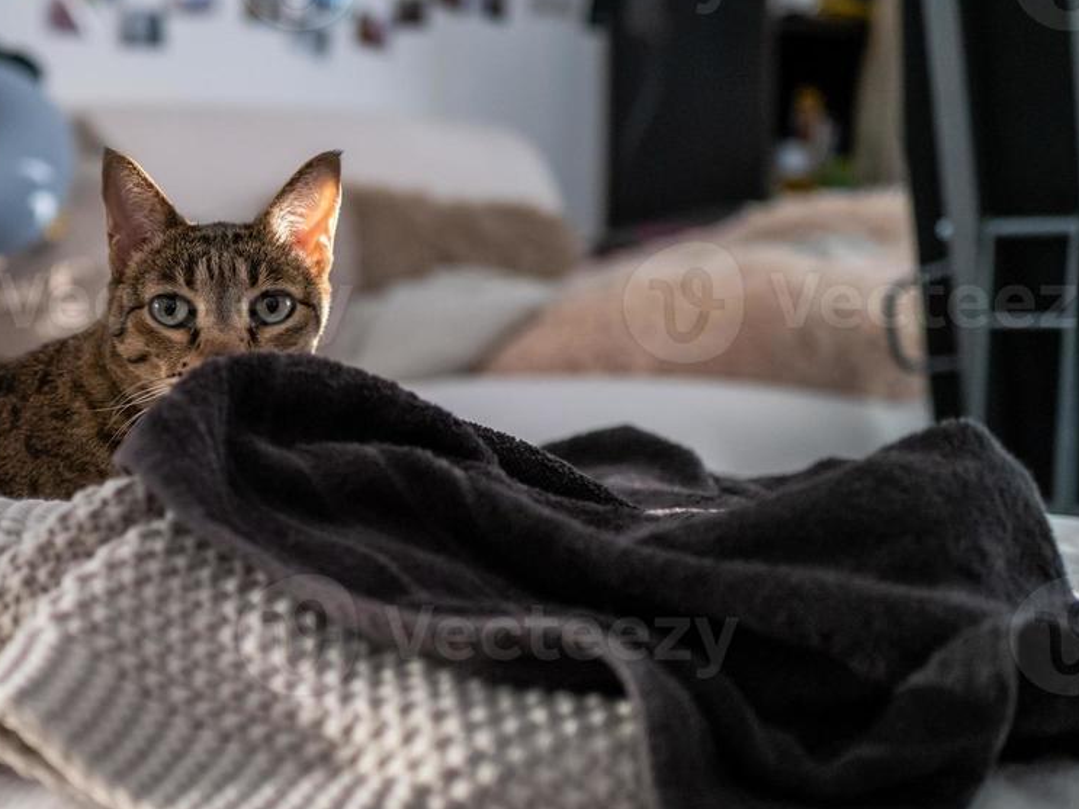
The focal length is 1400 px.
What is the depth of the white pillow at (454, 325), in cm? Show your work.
Edges: (320, 352), (554, 294)
Real span ~ 36.9 cm
Apparent span = sqrt((554 - 320)**2 + (352 - 294)**2) = 241 px
Distance = focal length * real span / apparent span = 1400 * 36.9 / 241 = 214.4 cm
